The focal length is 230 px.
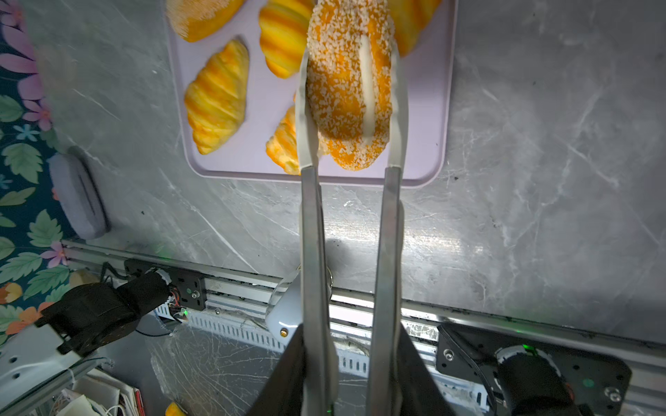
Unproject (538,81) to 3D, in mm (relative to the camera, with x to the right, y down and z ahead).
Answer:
(189, -112, 234)

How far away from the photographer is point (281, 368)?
0.221 ft

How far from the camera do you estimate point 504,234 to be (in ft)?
0.897

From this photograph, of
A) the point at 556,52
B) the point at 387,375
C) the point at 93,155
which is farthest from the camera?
the point at 93,155

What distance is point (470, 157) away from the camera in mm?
266

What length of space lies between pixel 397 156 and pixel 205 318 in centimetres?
51.5

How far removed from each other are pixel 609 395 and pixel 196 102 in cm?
58.5

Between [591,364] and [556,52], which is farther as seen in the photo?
[591,364]

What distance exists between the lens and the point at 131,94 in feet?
1.276

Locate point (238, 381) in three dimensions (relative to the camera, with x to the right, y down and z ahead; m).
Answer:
(-0.217, 0.335, 0.459)

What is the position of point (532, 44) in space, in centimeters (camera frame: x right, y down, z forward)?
(18.0, -14.4, 22.9)

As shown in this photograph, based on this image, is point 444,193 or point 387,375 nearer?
point 387,375

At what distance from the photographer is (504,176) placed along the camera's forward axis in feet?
0.855

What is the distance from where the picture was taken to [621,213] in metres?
0.237

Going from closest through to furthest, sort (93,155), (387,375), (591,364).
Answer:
(387,375) < (591,364) < (93,155)

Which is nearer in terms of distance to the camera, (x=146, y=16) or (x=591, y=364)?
(x=591, y=364)

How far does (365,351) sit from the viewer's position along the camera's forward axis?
35.4 cm

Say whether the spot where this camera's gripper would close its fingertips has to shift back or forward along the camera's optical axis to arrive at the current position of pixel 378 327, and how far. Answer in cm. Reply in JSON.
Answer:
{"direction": "back", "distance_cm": 1.8}

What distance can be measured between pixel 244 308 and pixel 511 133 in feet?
1.536

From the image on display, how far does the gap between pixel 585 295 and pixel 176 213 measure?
1.981ft

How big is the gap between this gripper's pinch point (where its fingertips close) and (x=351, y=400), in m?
0.389

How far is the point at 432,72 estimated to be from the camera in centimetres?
25.6

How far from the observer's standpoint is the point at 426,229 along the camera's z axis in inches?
11.73

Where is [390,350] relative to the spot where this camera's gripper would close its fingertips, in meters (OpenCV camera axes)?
(0.014, -0.005, -0.019)

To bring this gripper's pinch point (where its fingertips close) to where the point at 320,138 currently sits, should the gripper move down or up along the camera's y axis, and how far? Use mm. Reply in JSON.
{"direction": "up", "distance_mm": 87}

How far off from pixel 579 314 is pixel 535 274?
64 mm

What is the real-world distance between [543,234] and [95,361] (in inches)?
38.73
